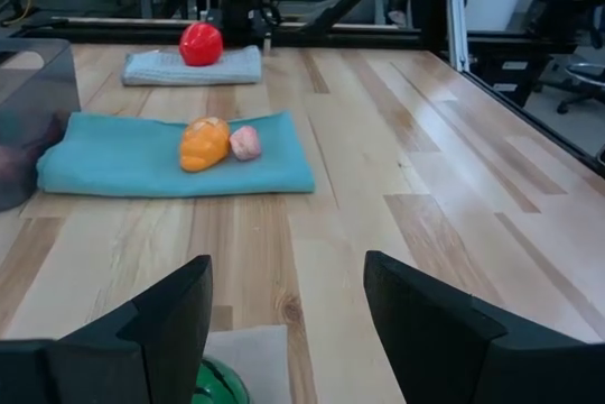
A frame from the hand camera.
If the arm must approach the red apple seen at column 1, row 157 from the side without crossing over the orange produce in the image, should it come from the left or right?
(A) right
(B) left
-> (B) left
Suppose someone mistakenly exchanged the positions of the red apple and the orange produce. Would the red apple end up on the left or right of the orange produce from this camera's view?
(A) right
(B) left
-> (A) right
